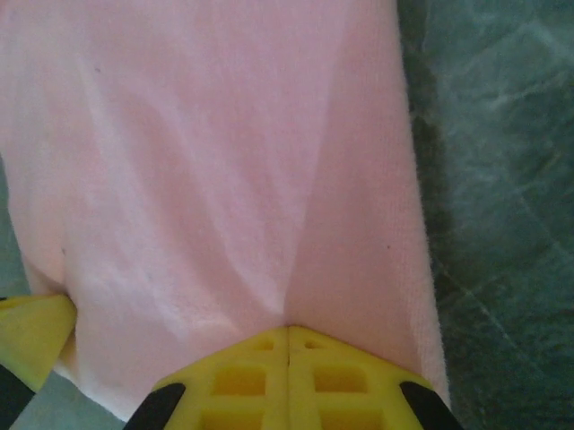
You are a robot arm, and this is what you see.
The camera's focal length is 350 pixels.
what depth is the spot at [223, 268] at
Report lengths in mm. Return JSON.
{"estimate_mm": 105}

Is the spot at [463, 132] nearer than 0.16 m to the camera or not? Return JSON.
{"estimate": true}

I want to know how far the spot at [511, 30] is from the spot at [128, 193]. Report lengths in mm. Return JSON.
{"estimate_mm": 119}

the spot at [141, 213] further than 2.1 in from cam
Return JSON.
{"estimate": true}

